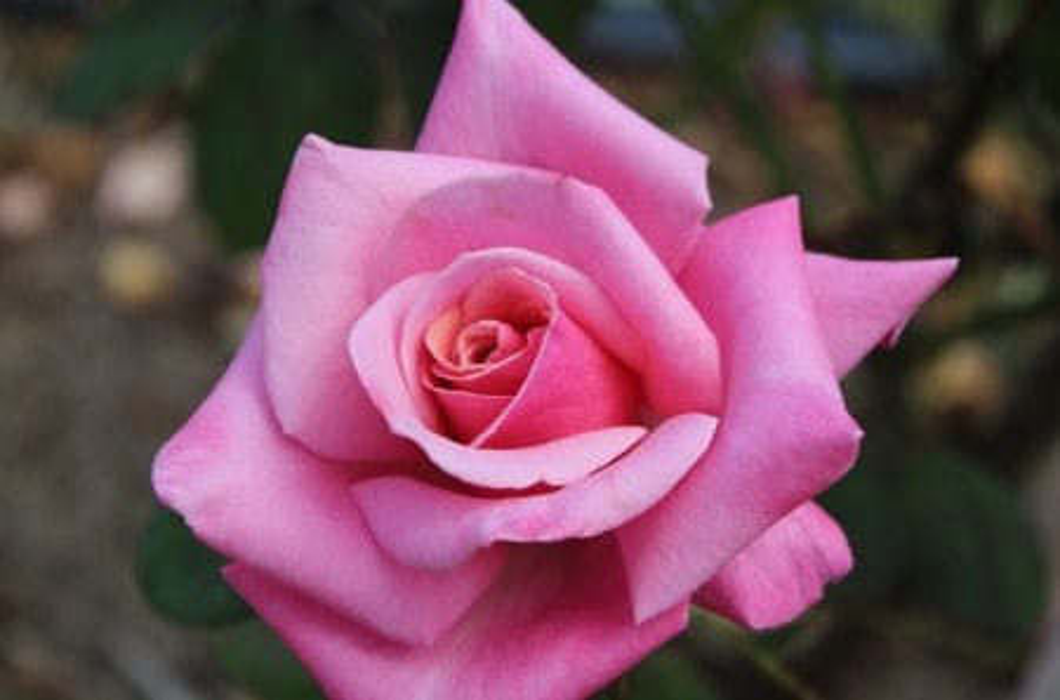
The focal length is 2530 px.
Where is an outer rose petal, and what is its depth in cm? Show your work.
Location: (375, 255)
Endpoints: (262, 284), (663, 269)
Size in pixels = √((663 − 262)² + (284 − 269)²) = 401 px
Physical size ≈ 4.9 cm
Distance = focal length × physical size ÷ size in pixels = 2530 × 4.9 ÷ 401 = 30.9 cm
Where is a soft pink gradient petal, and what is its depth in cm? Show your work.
Location: (757, 411)
Endpoints: (672, 604), (795, 203)
Size in pixels = √((795 − 672)² + (604 − 203)²) = 419 px
Physical size ≈ 4.8 cm
Distance = focal length × physical size ÷ size in pixels = 2530 × 4.8 ÷ 419 = 29.0 cm
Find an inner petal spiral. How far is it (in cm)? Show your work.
Location: (519, 366)
Endpoints: (427, 331), (632, 413)
Size in pixels = √((632 − 427)² + (413 − 331)²) = 221 px
Physical size ≈ 2.7 cm
Distance = focal length × physical size ÷ size in pixels = 2530 × 2.7 ÷ 221 = 30.9 cm
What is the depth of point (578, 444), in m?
0.30
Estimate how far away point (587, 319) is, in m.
0.31
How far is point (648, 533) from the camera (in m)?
0.29
